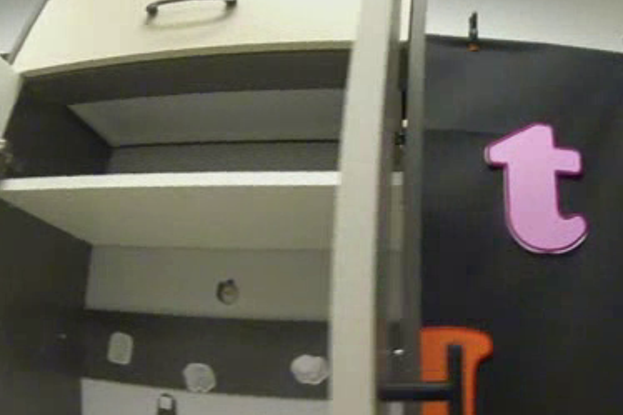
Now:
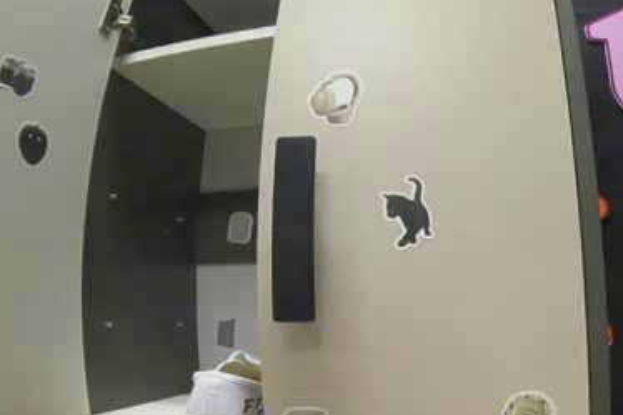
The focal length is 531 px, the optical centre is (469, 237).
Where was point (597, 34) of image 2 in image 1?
[497, 157]
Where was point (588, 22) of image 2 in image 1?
[489, 144]
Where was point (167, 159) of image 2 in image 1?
[51, 274]
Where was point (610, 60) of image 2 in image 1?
[508, 186]
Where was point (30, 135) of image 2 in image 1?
out of view
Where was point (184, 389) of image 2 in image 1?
out of view
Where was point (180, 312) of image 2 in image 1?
out of view
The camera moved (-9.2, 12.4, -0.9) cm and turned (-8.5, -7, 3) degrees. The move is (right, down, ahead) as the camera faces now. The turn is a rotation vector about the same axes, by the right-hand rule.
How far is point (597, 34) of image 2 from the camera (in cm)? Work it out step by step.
In image 1: (497, 157)
Lens distortion: too large to triangulate
Depth ≈ 97.0 cm
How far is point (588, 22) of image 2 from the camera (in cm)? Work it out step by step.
In image 1: (489, 144)
Lens distortion: too large to triangulate
Depth ≈ 98.2 cm
